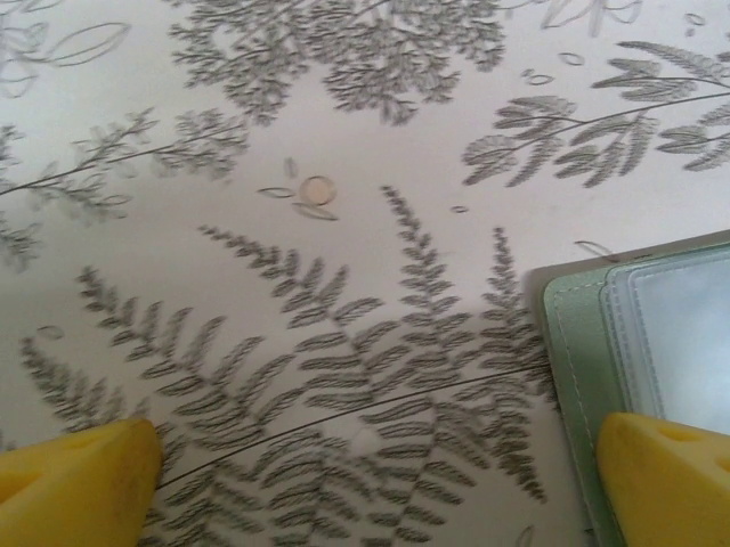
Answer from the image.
Question: dist the holder located at (575, 342) to the spot at (244, 347)?
Answer: 0.075 m

Question: How far off is the spot at (614, 57) from whoever took this picture?
Answer: 0.111 m

Question: Along the camera's optical axis, how much farther is the spot at (376, 84) than the spot at (55, 496)?
Answer: 0.043 m

Question: how far away is the spot at (446, 437) from the spot at (305, 241)
Answer: 0.054 m

Question: Need depth of the spot at (305, 241) from the camera.
Answer: 0.103 m

Question: Depth of the holder located at (575, 342) from the viewer?
Answer: 0.101 m

Question: Tell me how far into the scene the spot at (244, 347) sits, measured from the camera.
Answer: 0.100 m

Question: Check whether the distance from the camera to the spot at (220, 27) exceeds 0.078 m. Return a boolean.
Answer: true

